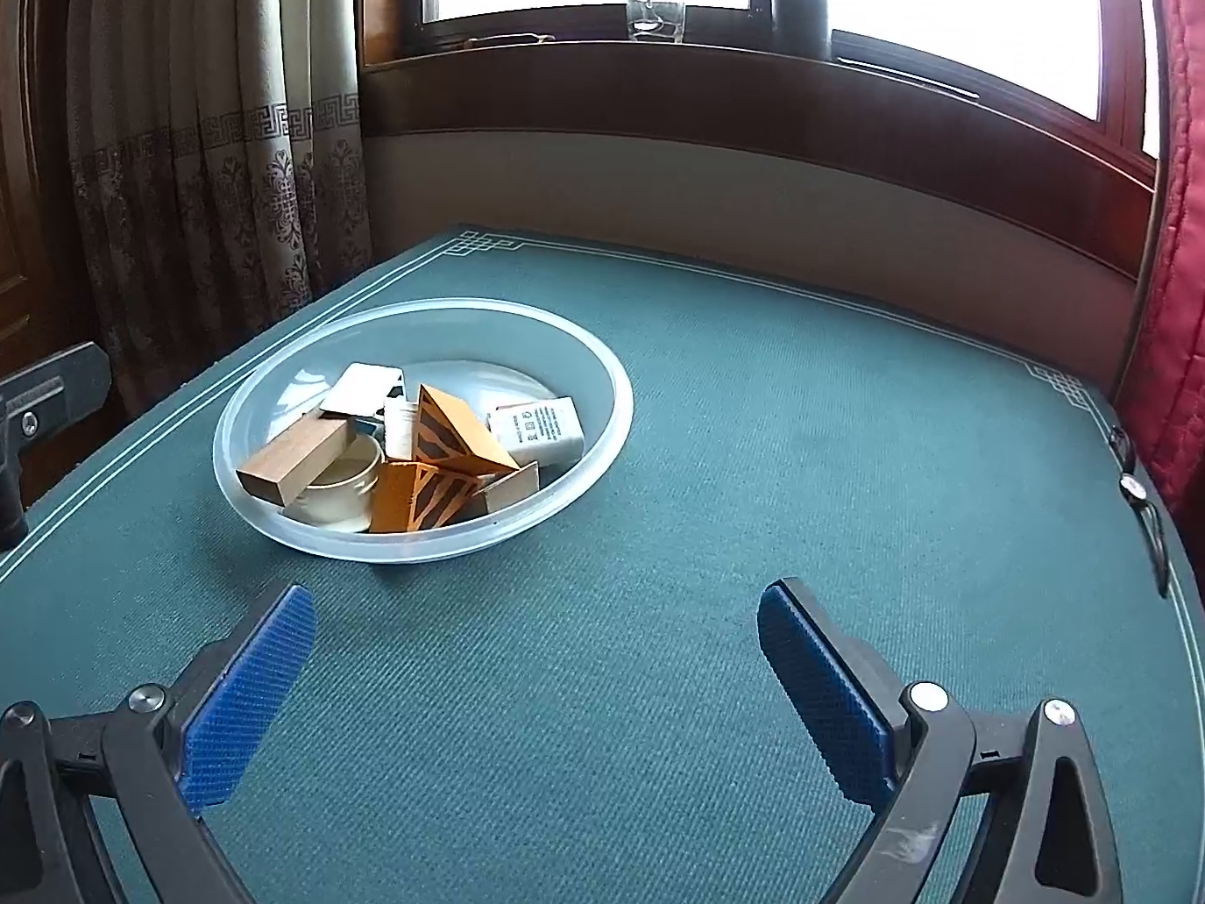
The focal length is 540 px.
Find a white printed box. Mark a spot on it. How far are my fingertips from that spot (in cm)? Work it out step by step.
Where the fingertips would meet: at (544, 573), depth ~ 12.9 cm
White printed box: at (542, 426), depth ~ 25.9 cm
Forward = object depth - fingertip depth = 25.9 - 12.9 = 13.0 cm
Right of the fingertips ~ 0.0 cm
Down from the fingertips ~ -3.6 cm
Total distance = sqrt(forward**2 + right**2 + down**2) = sqrt(13.0**2 + 0.0**2 + (-3.6)**2) = 13.5 cm
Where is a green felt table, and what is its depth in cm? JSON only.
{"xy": [713, 642], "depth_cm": 19.0}
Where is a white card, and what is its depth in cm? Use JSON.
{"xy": [363, 388], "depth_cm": 25.9}
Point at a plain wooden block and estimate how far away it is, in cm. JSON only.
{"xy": [291, 463], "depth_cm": 21.2}
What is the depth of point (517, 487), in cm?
23.3
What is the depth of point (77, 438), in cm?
87.5
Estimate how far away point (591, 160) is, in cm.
56.1
